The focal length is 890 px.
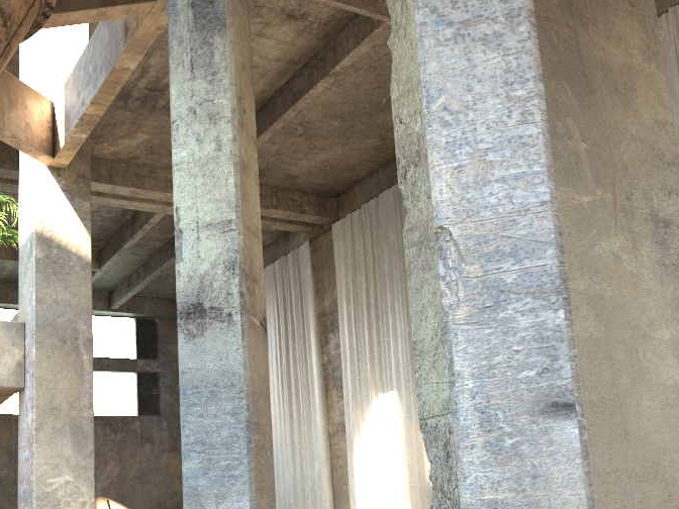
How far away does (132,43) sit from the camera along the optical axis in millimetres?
7664

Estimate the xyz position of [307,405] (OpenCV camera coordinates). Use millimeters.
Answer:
(-758, 3596, 20898)

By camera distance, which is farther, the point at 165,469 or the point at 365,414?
the point at 165,469

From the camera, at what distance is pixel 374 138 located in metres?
18.2

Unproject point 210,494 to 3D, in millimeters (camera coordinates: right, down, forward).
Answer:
(-546, 1014, 3667)

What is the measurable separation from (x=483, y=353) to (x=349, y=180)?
18.0 m

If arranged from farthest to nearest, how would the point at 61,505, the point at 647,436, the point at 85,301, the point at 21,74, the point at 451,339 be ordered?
the point at 21,74
the point at 85,301
the point at 61,505
the point at 647,436
the point at 451,339

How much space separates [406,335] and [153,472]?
39.8 ft

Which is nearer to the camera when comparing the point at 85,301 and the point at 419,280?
the point at 419,280

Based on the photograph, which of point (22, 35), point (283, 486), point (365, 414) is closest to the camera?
point (22, 35)

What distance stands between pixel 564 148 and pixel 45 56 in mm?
7948

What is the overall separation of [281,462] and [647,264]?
61.9 feet

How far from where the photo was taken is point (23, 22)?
5.39 m

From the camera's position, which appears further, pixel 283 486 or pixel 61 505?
pixel 283 486

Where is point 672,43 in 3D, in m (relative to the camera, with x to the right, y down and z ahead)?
(4.75, -2.97, 13.18)

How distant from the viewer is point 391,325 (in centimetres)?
1830

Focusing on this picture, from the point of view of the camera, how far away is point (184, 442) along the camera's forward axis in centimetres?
376

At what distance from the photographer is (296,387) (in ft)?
70.3

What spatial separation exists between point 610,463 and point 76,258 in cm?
746

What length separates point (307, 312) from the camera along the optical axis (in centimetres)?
2136

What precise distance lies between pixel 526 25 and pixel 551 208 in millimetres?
525

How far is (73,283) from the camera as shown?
374 inches

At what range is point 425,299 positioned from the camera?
3.67 m
